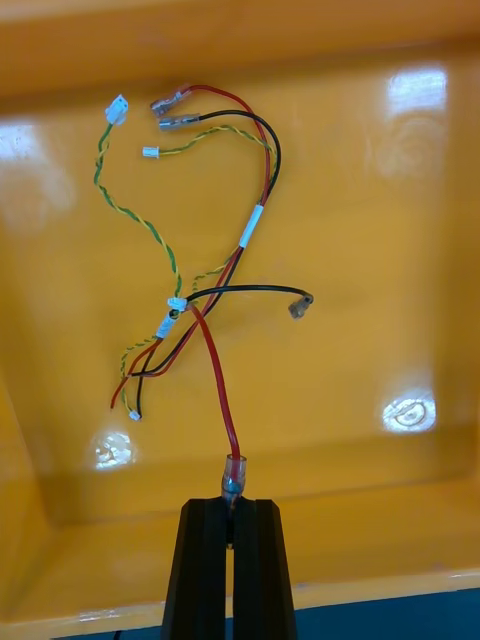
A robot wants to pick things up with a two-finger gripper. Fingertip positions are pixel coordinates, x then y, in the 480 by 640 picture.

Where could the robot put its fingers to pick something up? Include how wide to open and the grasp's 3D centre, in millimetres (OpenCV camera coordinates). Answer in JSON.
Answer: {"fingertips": [[174, 364], [256, 353]], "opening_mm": 50, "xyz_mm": [-10, 24, 239]}

